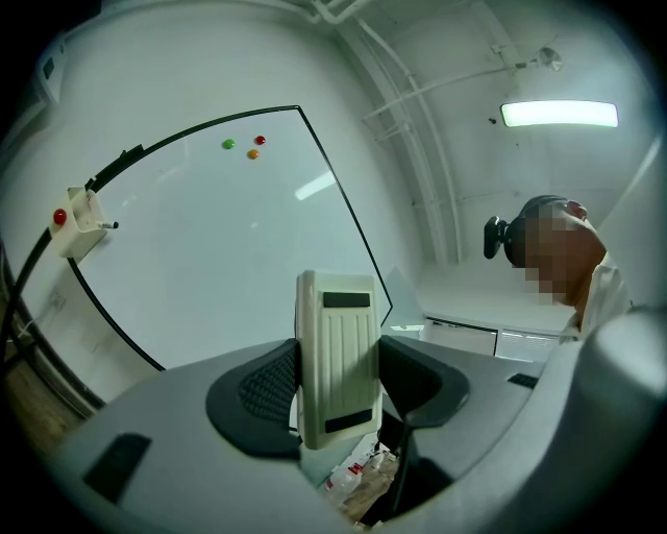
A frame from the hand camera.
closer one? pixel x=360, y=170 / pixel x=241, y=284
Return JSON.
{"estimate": "pixel x=241, y=284"}
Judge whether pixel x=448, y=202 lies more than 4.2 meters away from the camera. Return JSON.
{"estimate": false}
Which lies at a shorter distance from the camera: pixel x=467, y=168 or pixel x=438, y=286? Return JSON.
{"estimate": "pixel x=467, y=168"}
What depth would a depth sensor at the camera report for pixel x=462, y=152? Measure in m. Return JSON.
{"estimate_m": 1.32}
